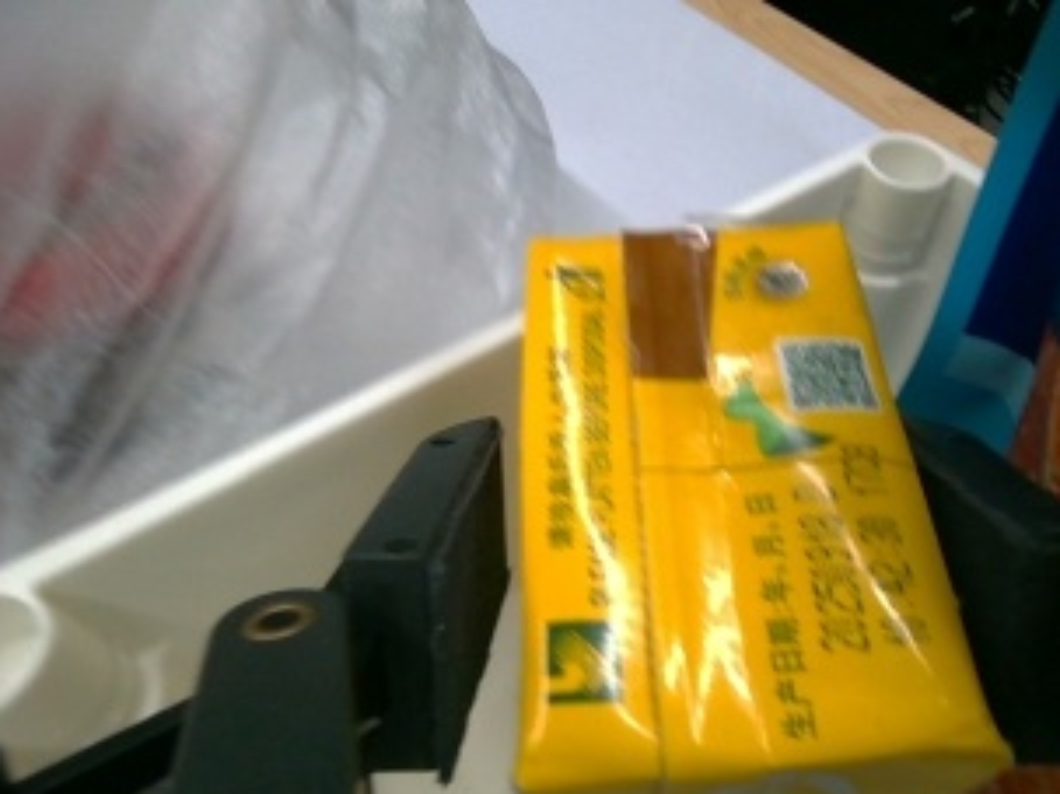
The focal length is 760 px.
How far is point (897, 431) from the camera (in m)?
0.070
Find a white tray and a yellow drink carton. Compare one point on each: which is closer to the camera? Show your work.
White tray: at (57, 648), depth ≈ 9.4 cm
Yellow drink carton: at (757, 708), depth ≈ 6.2 cm
Comparison: 6.2 < 9.4
Answer: yellow drink carton
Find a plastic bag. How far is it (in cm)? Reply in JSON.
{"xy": [222, 190], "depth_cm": 12.5}
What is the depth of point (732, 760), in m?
0.060
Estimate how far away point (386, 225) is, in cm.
15.1
